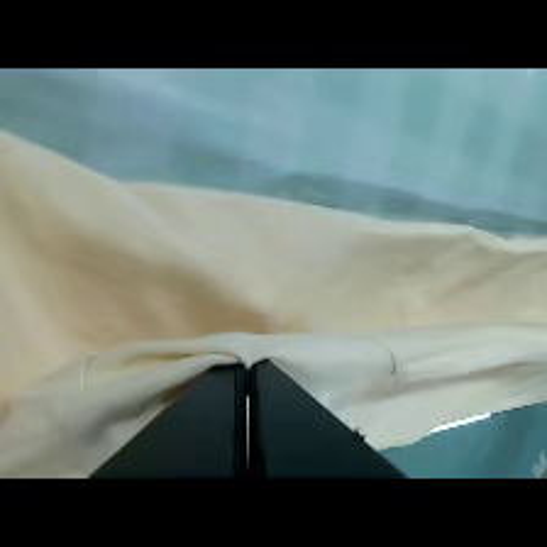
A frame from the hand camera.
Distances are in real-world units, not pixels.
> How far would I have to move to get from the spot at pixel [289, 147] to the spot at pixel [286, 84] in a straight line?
0.03 meters
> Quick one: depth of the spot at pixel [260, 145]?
0.28 meters
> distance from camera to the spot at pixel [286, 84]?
0.28 meters
